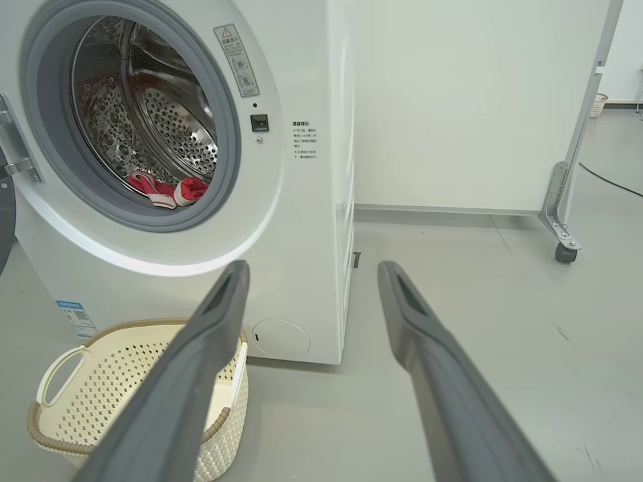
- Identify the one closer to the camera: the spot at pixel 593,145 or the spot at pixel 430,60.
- The spot at pixel 430,60 is the nearer one.
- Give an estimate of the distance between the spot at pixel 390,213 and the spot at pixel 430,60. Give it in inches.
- ~19.6 inches
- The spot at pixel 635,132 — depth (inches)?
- Around 73.3 inches.
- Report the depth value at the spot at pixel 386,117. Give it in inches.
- Approximately 36.3 inches.
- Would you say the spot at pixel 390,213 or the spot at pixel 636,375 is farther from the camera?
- My answer is the spot at pixel 390,213.
